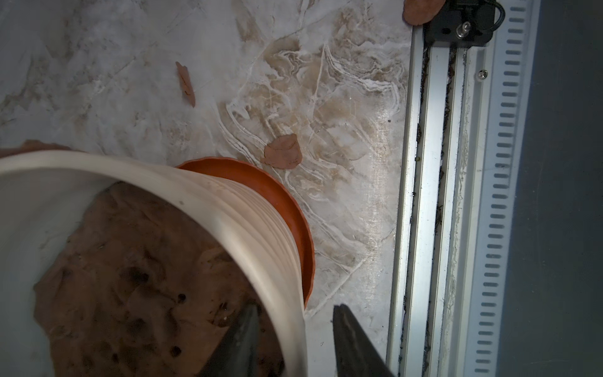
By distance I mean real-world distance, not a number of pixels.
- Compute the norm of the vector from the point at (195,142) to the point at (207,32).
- About 12.1 cm apart.
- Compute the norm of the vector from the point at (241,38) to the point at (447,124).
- About 26.4 cm apart.
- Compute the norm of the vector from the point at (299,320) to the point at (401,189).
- About 21.4 cm apart.
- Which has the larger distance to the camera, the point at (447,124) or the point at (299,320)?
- The point at (447,124), by depth.
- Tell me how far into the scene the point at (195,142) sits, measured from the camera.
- I'd estimate 25.2 cm.
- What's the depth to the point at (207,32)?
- I'd say 24.8 cm.
